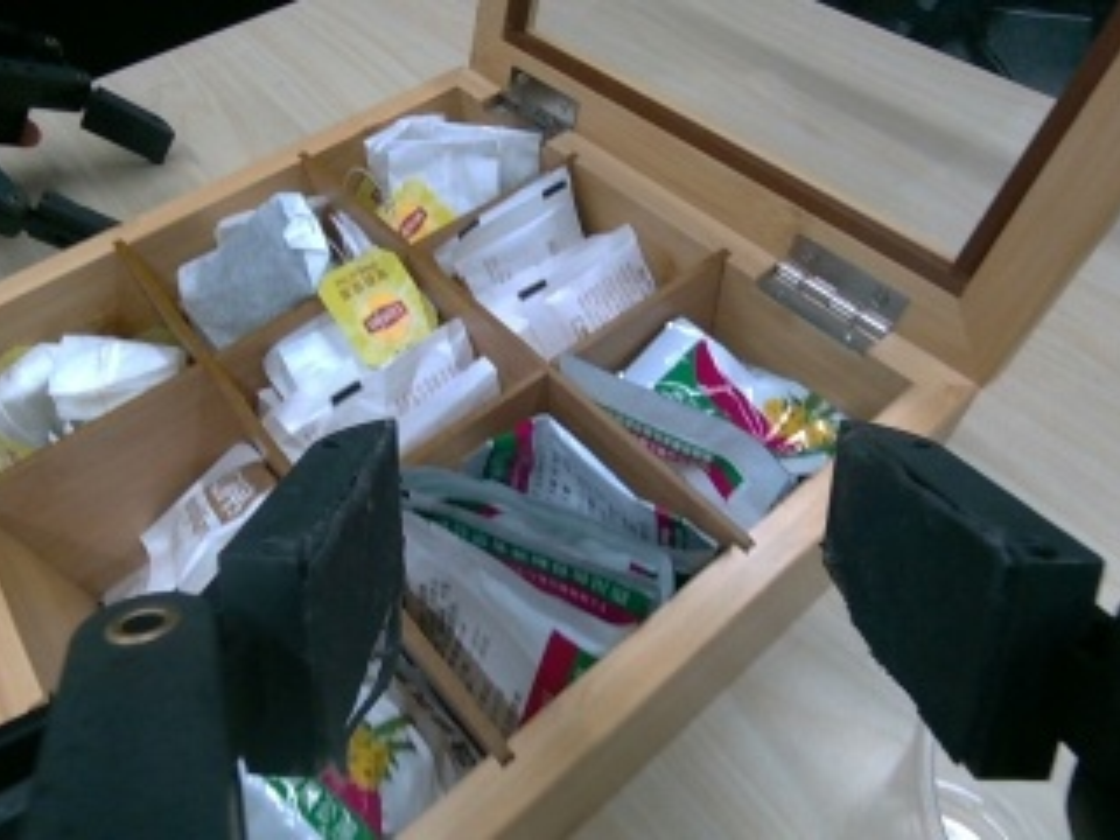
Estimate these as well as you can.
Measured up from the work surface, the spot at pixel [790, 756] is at 0.0 cm.
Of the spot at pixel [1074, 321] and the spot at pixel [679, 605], the spot at pixel [1074, 321] is lower.
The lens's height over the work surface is 23.2 cm.
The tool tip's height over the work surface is 13.8 cm.
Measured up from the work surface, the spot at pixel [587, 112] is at 8.1 cm.
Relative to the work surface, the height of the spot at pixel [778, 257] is 7.4 cm.
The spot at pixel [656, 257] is 6.0 cm above the work surface.
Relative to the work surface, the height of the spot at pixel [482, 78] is 7.5 cm.
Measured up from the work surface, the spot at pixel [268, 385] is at 5.7 cm.
